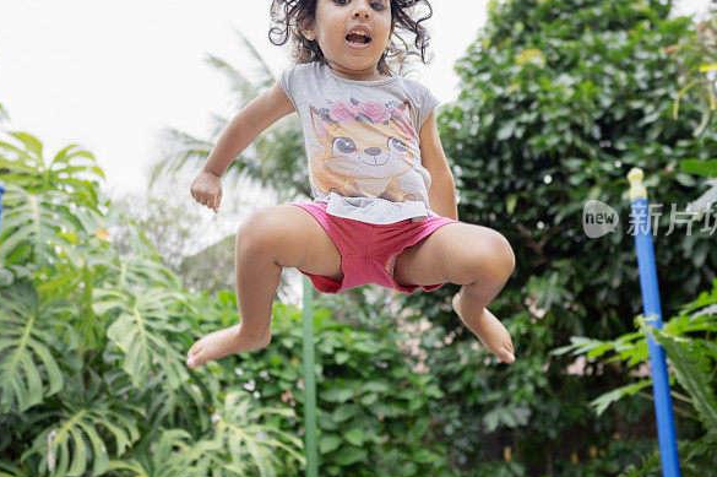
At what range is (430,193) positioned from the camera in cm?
124

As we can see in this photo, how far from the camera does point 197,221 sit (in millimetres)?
7967

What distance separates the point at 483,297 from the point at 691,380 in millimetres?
1644

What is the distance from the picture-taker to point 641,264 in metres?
2.39

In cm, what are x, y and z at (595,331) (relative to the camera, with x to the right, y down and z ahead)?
(134, 52, 372)

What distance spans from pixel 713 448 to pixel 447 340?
201 cm

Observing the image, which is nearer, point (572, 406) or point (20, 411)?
point (20, 411)

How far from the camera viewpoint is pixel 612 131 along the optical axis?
3.50 m

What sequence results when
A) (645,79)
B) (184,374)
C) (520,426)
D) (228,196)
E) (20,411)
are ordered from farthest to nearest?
1. (228,196)
2. (520,426)
3. (645,79)
4. (184,374)
5. (20,411)

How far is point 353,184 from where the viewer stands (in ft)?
3.35

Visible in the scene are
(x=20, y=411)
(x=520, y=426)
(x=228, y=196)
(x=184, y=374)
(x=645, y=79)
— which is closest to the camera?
(x=20, y=411)

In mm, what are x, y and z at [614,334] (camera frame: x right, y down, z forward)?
(1436, 535, 3692)

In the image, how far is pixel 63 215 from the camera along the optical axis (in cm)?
247

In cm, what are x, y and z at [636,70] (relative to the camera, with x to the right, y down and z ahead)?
(146, -88, 342)

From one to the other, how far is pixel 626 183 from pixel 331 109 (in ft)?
8.51

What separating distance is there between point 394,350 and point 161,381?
161 centimetres

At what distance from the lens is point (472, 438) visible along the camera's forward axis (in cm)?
391

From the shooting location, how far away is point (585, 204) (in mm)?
3249

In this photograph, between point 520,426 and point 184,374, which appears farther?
point 520,426

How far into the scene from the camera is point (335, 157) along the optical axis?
1027mm

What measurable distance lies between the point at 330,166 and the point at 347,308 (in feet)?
11.3

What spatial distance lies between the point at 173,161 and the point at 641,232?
4.23m

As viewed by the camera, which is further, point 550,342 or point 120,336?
point 550,342
